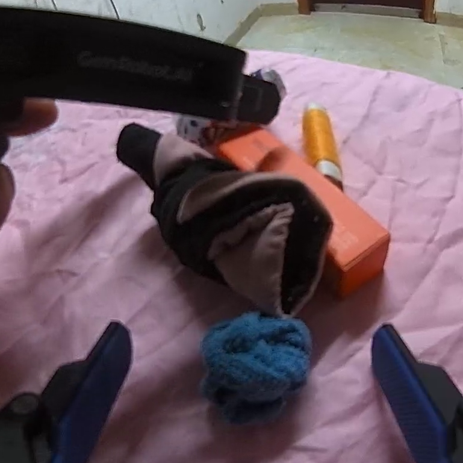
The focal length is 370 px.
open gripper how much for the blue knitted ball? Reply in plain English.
Probably around 1.3in.
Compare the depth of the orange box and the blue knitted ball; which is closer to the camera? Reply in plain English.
It's the blue knitted ball.
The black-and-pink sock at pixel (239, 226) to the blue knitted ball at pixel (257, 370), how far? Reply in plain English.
Just about 1.7in.
